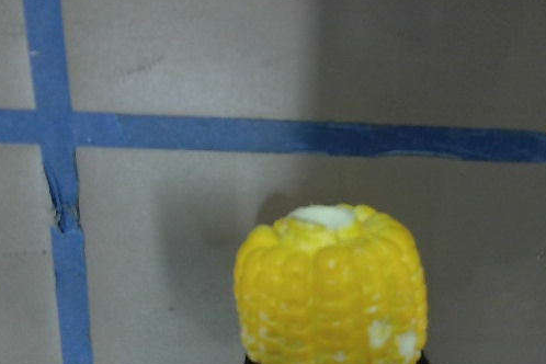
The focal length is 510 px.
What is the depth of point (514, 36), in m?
0.165
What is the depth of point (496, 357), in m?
0.198
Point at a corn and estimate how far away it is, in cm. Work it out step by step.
Position in the image: (330, 293)
Opposite edges: (241, 331), (425, 331)
Apparent size = 425 − 241 = 184 px
Actual size ≈ 5.0 cm
Distance = focal length × actual size / apparent size = 510 × 5.0 / 184 = 13.9 cm
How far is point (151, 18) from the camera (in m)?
0.160
